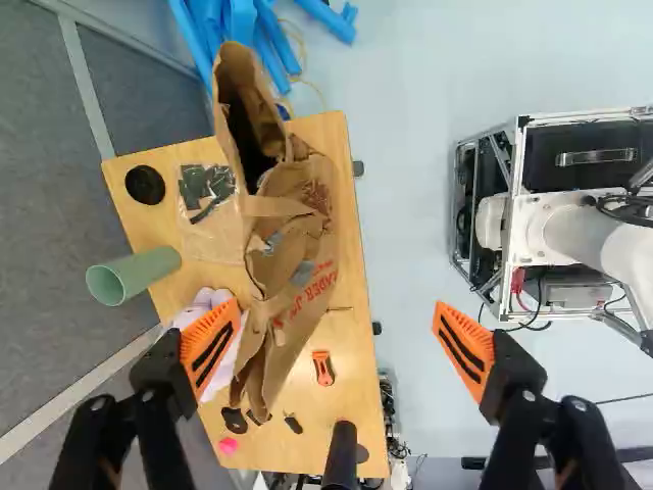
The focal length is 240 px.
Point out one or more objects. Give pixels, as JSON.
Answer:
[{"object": "clear pouch", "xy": [212, 233]}]

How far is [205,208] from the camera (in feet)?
1.86

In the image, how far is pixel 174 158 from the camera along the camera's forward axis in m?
0.54

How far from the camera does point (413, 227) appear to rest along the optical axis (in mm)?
1188

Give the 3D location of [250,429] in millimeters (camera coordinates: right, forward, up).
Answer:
(-274, 782, -568)

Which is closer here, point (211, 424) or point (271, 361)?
point (271, 361)

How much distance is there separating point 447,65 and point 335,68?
46.5cm

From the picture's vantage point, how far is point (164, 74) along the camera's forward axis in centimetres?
84.8

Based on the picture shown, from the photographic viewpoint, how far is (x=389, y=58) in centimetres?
99.8

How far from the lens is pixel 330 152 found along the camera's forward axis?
1.619 ft

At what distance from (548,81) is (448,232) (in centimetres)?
70.6

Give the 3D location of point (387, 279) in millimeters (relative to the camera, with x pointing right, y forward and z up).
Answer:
(277, 1291, -132)

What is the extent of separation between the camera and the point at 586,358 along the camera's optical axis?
1255mm

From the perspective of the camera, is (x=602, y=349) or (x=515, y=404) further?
(x=602, y=349)

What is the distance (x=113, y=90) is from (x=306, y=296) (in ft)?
2.66

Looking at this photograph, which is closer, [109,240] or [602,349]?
[109,240]

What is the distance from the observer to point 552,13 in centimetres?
86.0

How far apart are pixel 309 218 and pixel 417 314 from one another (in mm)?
1132
